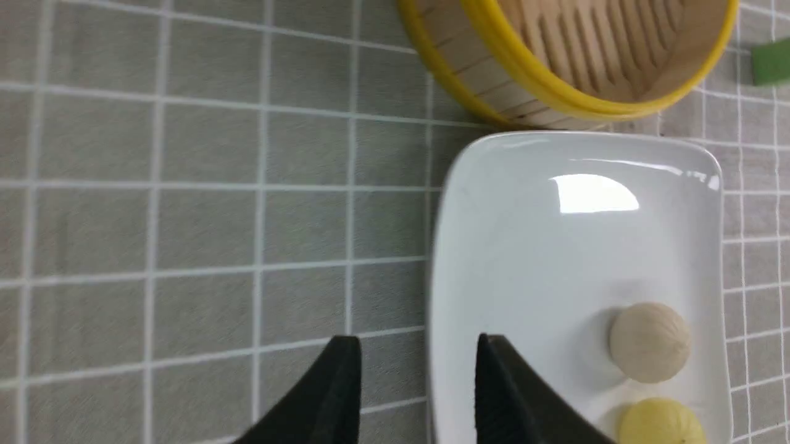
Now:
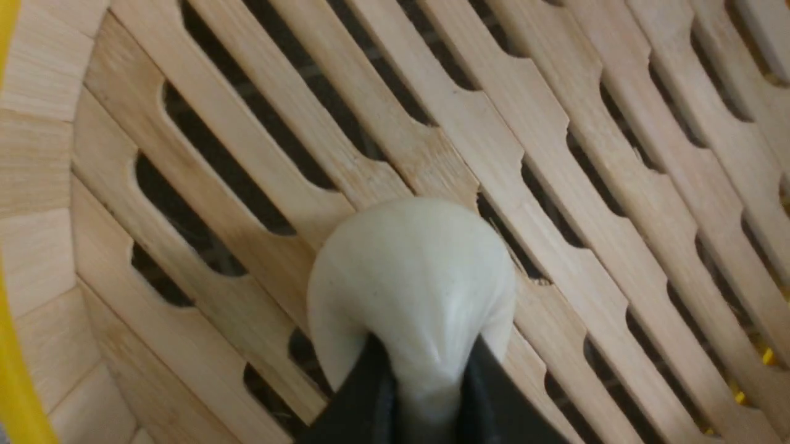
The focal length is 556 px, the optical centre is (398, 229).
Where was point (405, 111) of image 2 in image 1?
out of view
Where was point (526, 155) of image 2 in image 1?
out of view
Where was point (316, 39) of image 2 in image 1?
out of view
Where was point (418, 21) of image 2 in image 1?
out of view
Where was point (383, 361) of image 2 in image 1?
on the gripper
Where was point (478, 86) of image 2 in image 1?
out of view
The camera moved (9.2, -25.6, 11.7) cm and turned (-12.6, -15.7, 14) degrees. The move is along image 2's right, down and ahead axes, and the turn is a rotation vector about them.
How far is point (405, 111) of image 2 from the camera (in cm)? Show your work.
In image 1: out of view, so can't triangulate
Estimated depth ≈ 13.4 cm
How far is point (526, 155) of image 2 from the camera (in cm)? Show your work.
In image 1: out of view, so can't triangulate
Estimated depth ≈ 14.1 cm
